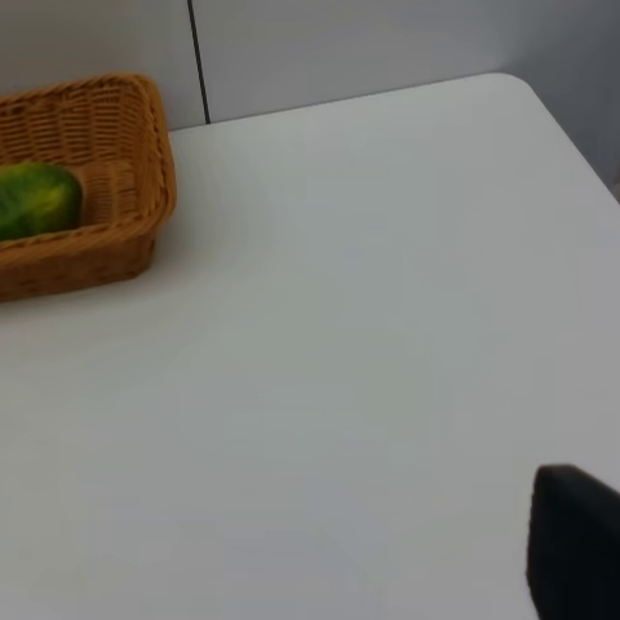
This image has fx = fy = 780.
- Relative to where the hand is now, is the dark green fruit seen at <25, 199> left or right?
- Pretty sure it's left.
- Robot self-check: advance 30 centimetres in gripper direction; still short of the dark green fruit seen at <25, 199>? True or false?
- true
